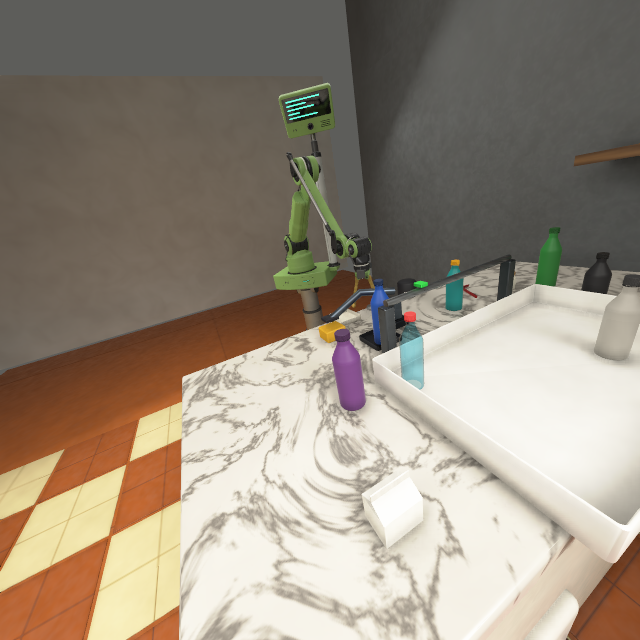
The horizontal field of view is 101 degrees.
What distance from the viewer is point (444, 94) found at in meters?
1.783

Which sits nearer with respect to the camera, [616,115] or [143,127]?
[616,115]

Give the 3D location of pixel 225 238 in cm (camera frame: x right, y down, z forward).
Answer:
(-167.7, -144.6, 465.2)

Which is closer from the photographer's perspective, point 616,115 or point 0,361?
point 616,115

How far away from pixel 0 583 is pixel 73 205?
4.226 m

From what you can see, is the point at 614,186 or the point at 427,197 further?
the point at 427,197

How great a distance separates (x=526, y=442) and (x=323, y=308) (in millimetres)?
3333

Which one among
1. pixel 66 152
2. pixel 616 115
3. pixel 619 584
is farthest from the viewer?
pixel 66 152

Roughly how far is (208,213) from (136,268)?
4.776ft

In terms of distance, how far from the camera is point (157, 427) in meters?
2.057

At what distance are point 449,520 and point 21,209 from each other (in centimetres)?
545.7

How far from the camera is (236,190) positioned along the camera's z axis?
14.808 feet

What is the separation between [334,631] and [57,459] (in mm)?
2587

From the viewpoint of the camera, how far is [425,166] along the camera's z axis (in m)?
2.088

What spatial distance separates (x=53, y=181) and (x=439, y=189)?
4826mm

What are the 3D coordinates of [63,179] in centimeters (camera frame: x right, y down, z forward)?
(-348.4, -190.8, 356.1)

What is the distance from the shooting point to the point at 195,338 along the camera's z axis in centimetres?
362.5

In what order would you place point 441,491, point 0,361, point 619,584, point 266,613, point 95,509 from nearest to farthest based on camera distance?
point 266,613
point 441,491
point 619,584
point 95,509
point 0,361

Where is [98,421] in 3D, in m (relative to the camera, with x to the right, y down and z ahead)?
(-1.924, 0.882, 2.277)

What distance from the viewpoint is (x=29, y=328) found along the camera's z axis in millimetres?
3843

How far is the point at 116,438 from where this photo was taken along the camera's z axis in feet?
6.642

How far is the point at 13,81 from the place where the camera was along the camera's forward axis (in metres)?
3.143

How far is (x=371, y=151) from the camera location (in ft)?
8.383
